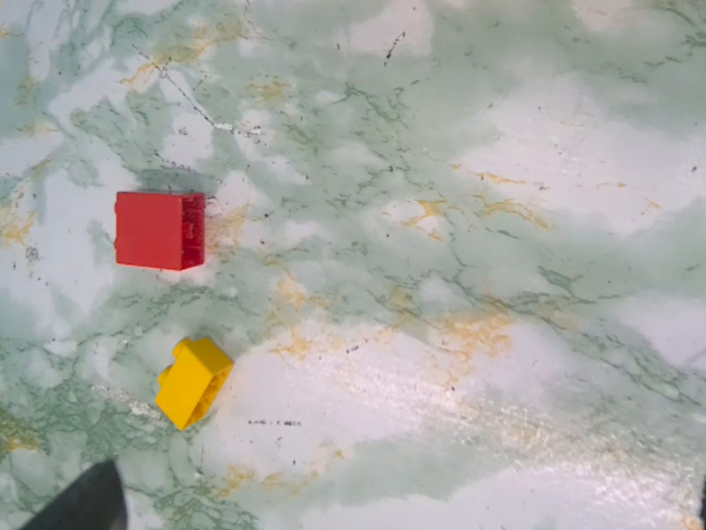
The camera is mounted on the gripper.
> Looking at this photo, what's the depth of the spot at (x=279, y=190)? [inches] Roughly is fine. Digits only.
10
> Measure the spot at (x=561, y=445) to the spot at (x=465, y=261), straight line. [inches] Roughly is fine. Digits only.
3
> What distance separates the spot at (x=279, y=190) from the spot at (x=380, y=166)? [inches] Roughly is fine. Digits only.
2
> I'd like to know the distance between the spot at (x=416, y=234) and the spot at (x=410, y=87). [inches] Roughly is fine. Digits only.
2
> Which sits further from the lens, the spot at (x=410, y=87) or the spot at (x=35, y=463)?
spot at (x=35, y=463)
> is the spot at (x=380, y=166) further away than 5 inches from cam
yes
> Can you tell how far the spot at (x=561, y=445) is from the camera? [inches] Roughly is fine. Digits only.
9
